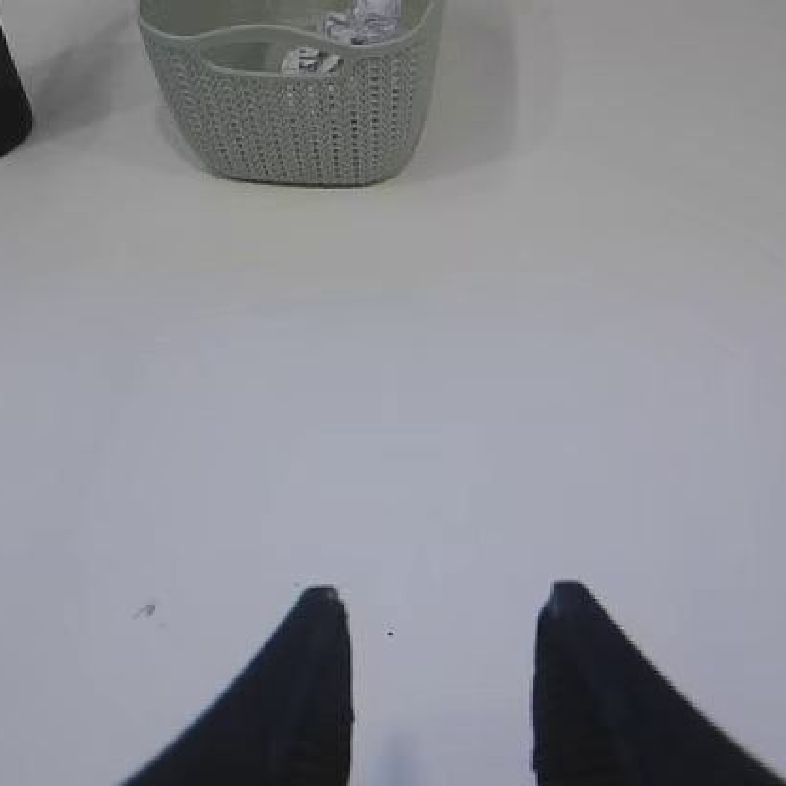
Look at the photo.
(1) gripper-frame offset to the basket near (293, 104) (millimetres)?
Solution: left by 65 millimeters, then up by 22 millimeters, then forward by 396 millimeters
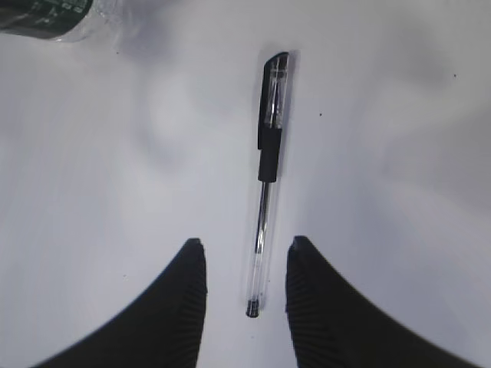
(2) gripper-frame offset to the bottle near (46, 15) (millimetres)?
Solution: left by 86 millimeters, then up by 66 millimeters, then forward by 85 millimeters
